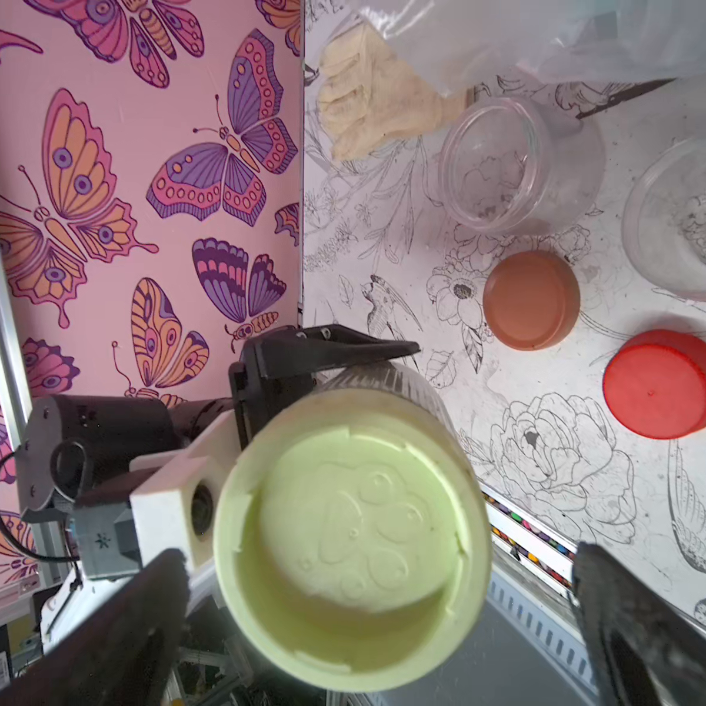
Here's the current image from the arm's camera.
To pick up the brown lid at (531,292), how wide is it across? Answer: Just about 8.3 cm.
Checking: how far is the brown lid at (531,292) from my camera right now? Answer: Approximately 34.3 cm.
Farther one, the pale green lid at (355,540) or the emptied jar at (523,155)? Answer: I'd go with the emptied jar.
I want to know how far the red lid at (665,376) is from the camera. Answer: I'd say 26.8 cm.
